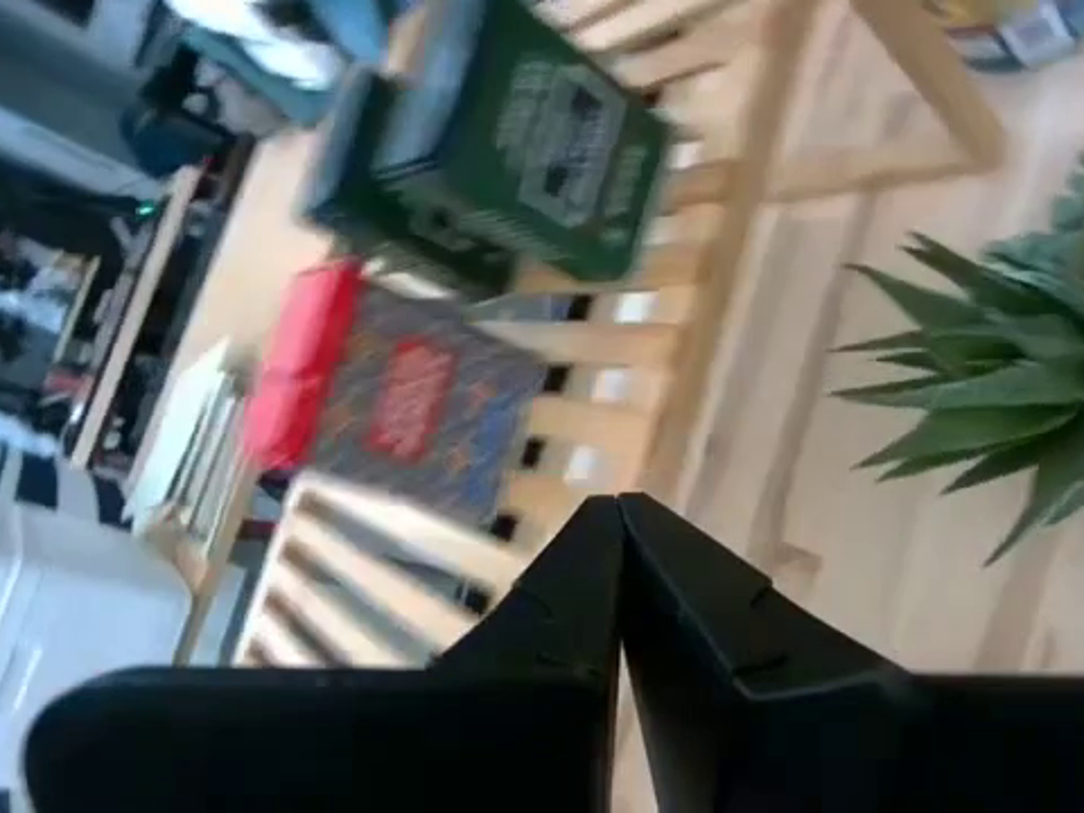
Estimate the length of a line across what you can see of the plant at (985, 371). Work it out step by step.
Physical size: about 7.4 cm
Endpoints: (907, 476), (1058, 276)
Size in the image = sqrt((1058 - 907)^2 + (476 - 276)^2) = 251 px
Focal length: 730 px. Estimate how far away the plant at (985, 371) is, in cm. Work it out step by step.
Depth = focal length * physical size / size in the image = 730 * 7.4 / 251 = 21.5 cm
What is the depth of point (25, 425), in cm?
307.3
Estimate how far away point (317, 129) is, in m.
1.406
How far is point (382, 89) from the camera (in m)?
0.259
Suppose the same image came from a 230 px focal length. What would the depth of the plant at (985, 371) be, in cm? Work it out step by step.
Depth = focal length * physical size / size in the image = 230 * 7.4 / 251 = 6.8 cm
